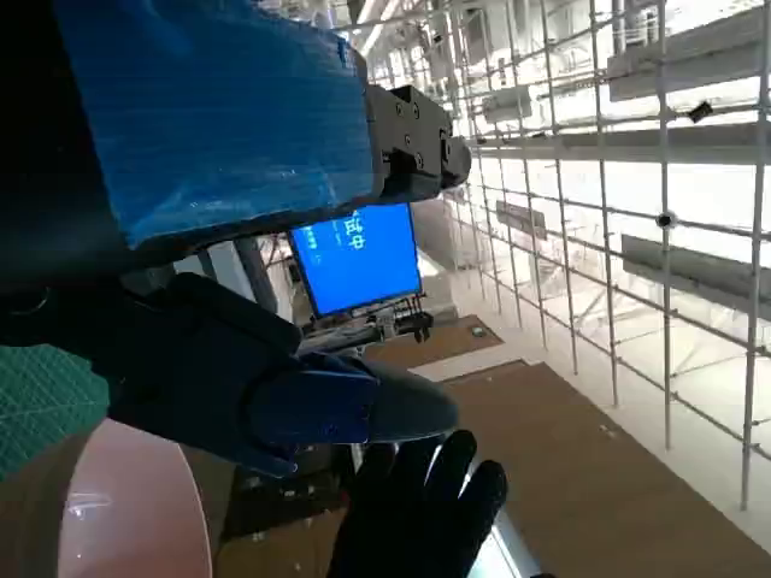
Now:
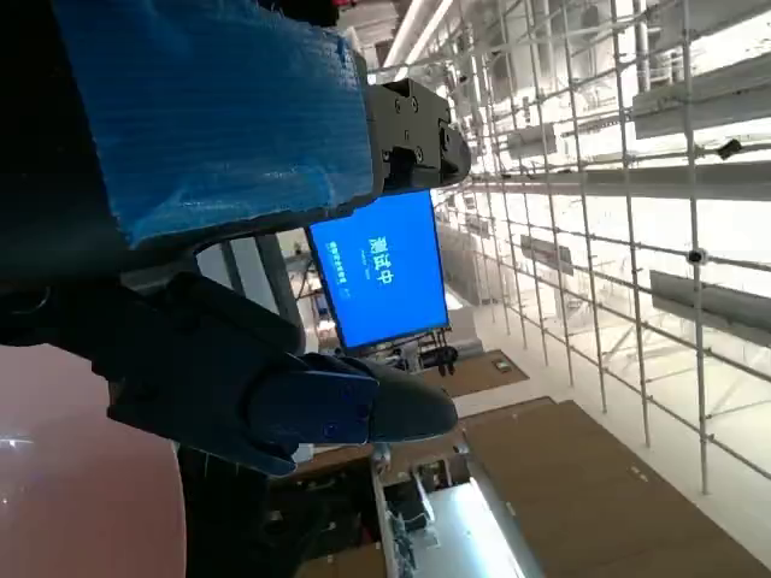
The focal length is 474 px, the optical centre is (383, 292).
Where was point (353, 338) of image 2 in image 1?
[326, 305]
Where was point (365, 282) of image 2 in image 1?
[336, 247]
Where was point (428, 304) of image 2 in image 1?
[401, 270]
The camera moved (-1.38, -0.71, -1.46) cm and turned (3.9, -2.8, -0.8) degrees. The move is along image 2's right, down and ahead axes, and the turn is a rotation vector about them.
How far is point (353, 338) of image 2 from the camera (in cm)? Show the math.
In image 1: (326, 305)
Lens distortion: small
Corrected for the turn = (326, 305) rotated by (-3.9, 2.8, 0.8) degrees = (349, 337)
Parallax in x = 349 - 353 = -4 px, too small to triangulate
Estimated depth ≈ 135.2 cm
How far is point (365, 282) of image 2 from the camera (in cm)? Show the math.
In image 1: (336, 247)
Lens distortion: small
Corrected for the turn = (336, 247) rotated by (-3.9, 2.8, 0.8) degrees = (360, 279)
Parallax in x = 360 - 365 = -5 px, too small to triangulate
Estimated depth ≈ 127.3 cm
